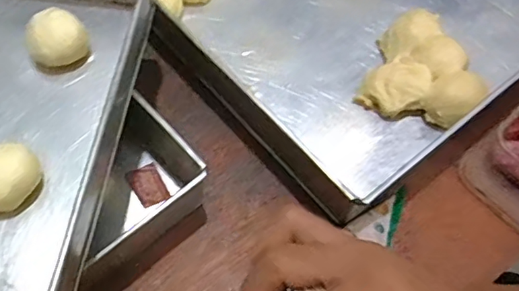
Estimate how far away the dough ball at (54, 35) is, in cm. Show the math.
Edge pixels: (25, 40), (89, 40)
Real size ≈ 5.6 cm
Size in the image = 89 − 25 = 64 px
Focal length ≈ 510 px
Distance = focal length × real size ÷ size in the image = 510 × 5.6 ÷ 64 = 44.6 cm
